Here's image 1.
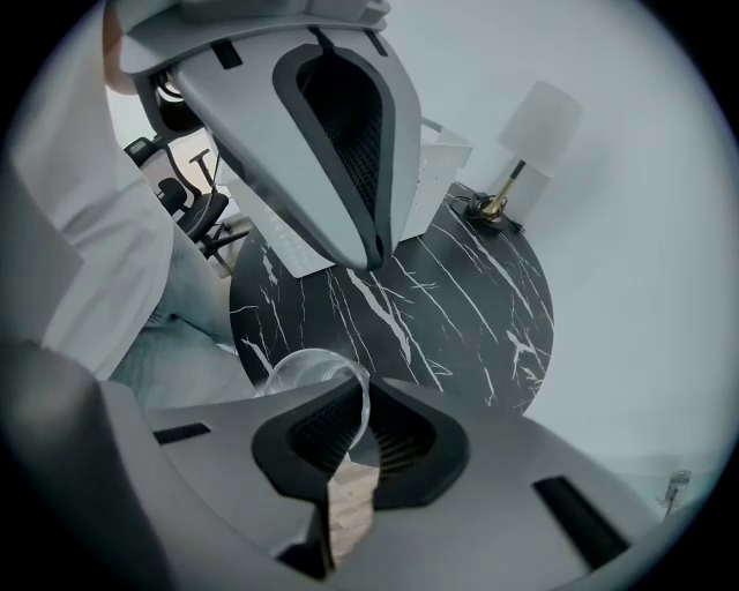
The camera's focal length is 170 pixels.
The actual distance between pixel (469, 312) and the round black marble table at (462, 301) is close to 2.5 cm.
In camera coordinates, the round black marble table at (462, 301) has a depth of 32.4 cm.
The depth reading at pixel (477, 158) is 45.5 cm.
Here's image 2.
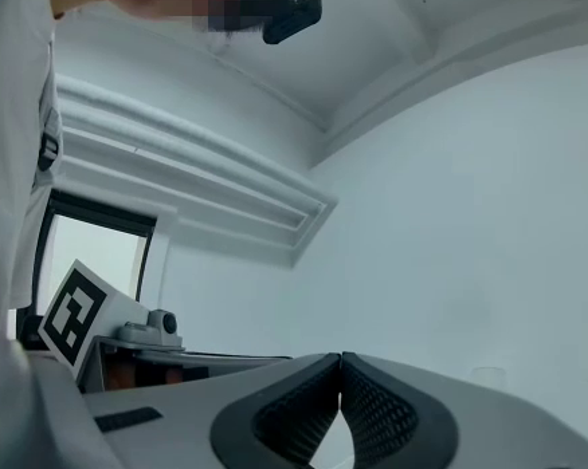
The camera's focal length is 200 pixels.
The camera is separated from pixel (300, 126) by 205.8 cm.
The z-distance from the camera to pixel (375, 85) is 166.6 cm.
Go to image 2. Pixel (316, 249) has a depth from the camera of 144.8 cm.
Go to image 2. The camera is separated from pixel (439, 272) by 67.6 cm.
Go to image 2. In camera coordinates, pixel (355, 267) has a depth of 108.6 cm.
